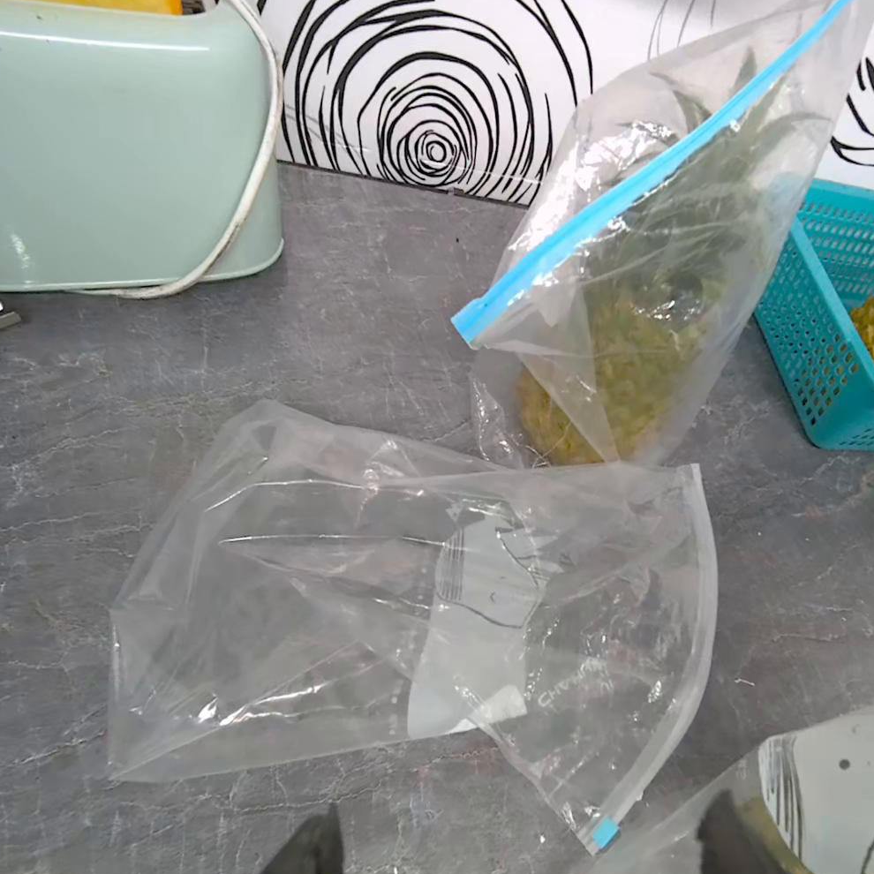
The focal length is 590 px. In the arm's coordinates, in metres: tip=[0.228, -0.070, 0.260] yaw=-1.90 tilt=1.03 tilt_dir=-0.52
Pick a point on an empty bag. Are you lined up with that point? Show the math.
Empty bag: pixel (408, 612)
Spot straight below the gripper: (368, 864)
Error right in the image: about 0.008 m
Error up in the image: about 0.128 m
Image right, in the arm's axes = (cos(yaw), sin(yaw)) = (cos(-1.90), sin(-1.90)) = (-0.323, -0.946)
Image up, in the arm's axes = (-sin(yaw), cos(yaw)) = (0.946, -0.323)
Move = error right * image right + error up * image up = 0.008 * (-0.323, -0.946) + 0.128 * (0.946, -0.323) = (0.119, -0.049) m
Goal = tip + move = (0.228, -0.070) + (0.119, -0.049) = (0.347, -0.119) m
Length of the move = sqrt(0.119^2 + (-0.049)^2) = 0.129 m
Lined up (within 0.02 m)? 0.129 >= 0.02, so no
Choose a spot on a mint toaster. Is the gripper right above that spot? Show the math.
Mint toaster: pixel (40, 131)
Spot straight below the gripper: (368, 864)
Error right in the image: about -0.221 m
Error up in the image: about 0.316 m
Image right, in the arm's axes = (cos(yaw), sin(yaw)) = (cos(-1.90), sin(-1.90)) = (-0.323, -0.946)
Image up, in the arm's axes = (-sin(yaw), cos(yaw)) = (0.946, -0.323)
Move = error right * image right + error up * image up = -0.221 * (-0.323, -0.946) + 0.316 * (0.946, -0.323) = (0.370, 0.107) m
Goal = tip + move = (0.228, -0.070) + (0.370, 0.107) = (0.598, 0.037) m
Length of the move = sqrt(0.370^2 + 0.107^2) = 0.385 m
Lined up (within 0.02 m)? 0.385 >= 0.02, so no
